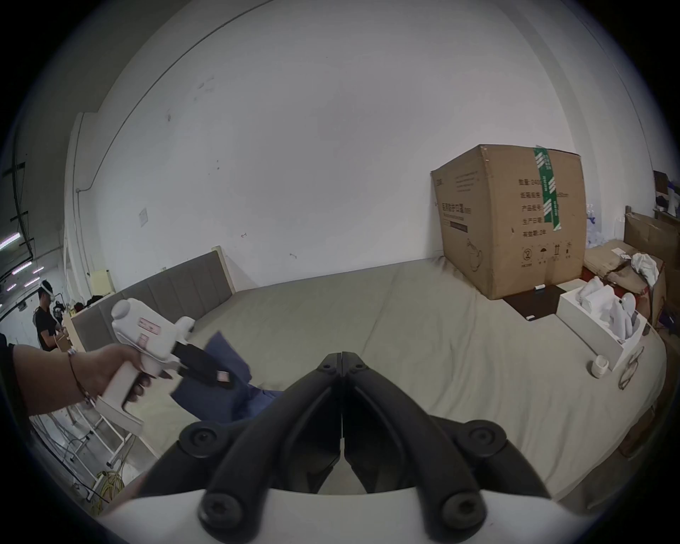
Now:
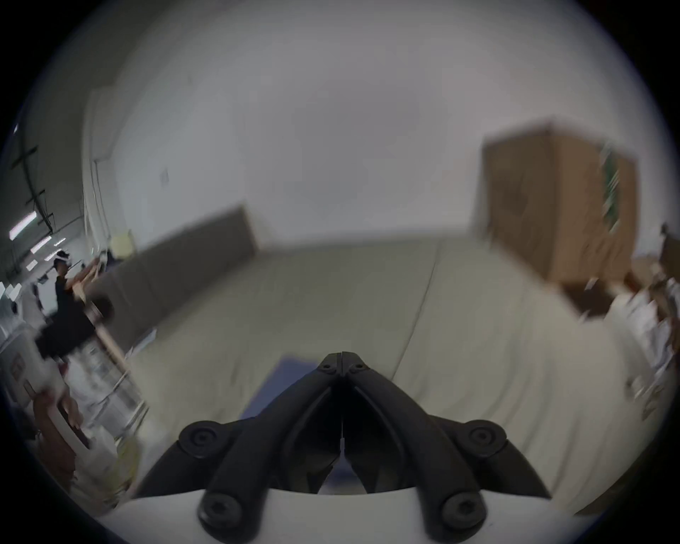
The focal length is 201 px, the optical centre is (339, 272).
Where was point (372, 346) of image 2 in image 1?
hidden
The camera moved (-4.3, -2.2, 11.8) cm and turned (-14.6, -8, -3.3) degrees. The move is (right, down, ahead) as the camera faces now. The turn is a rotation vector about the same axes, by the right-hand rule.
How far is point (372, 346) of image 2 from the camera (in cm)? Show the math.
Match in image 1: hidden, so can't triangulate
Estimated depth ≈ 37.1 cm
